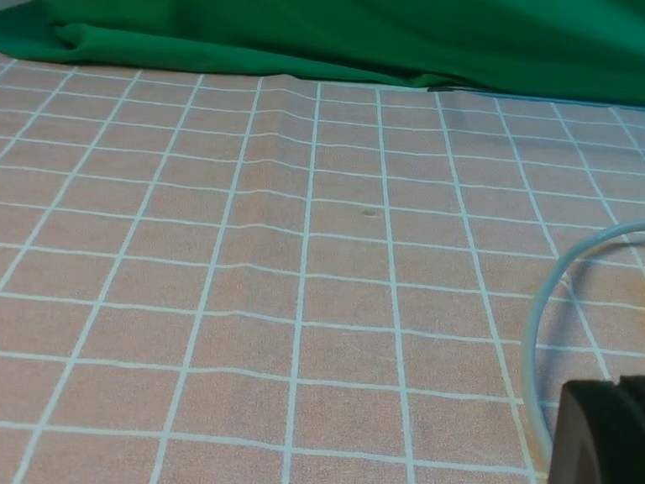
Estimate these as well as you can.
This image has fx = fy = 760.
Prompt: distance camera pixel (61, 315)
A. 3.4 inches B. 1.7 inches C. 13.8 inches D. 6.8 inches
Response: C.

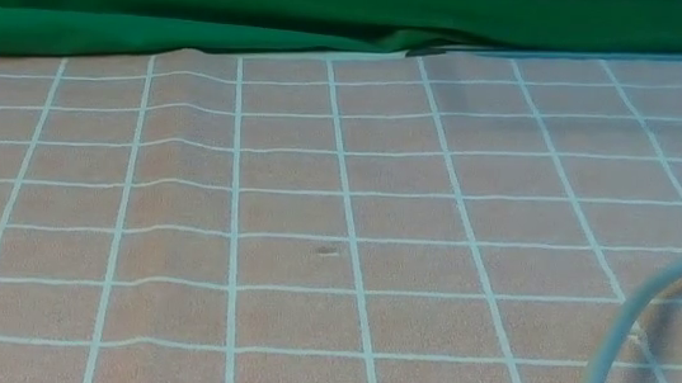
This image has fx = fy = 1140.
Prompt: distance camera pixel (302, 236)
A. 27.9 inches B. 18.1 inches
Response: B.

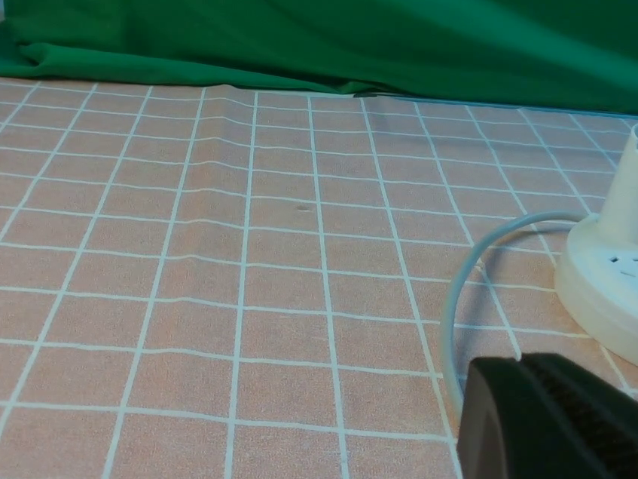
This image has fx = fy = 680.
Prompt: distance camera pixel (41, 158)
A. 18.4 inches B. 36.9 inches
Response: A.

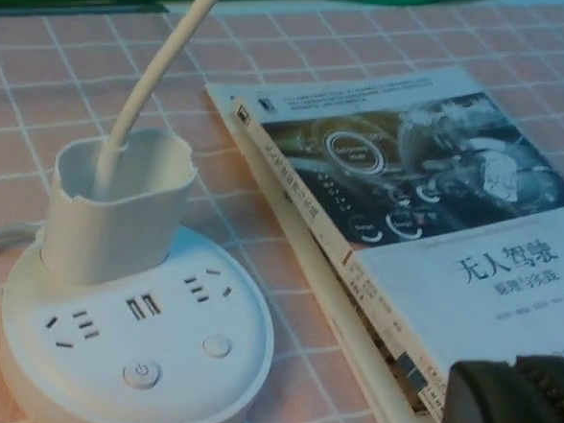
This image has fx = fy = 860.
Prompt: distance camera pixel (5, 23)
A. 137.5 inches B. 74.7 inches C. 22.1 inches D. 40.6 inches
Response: C.

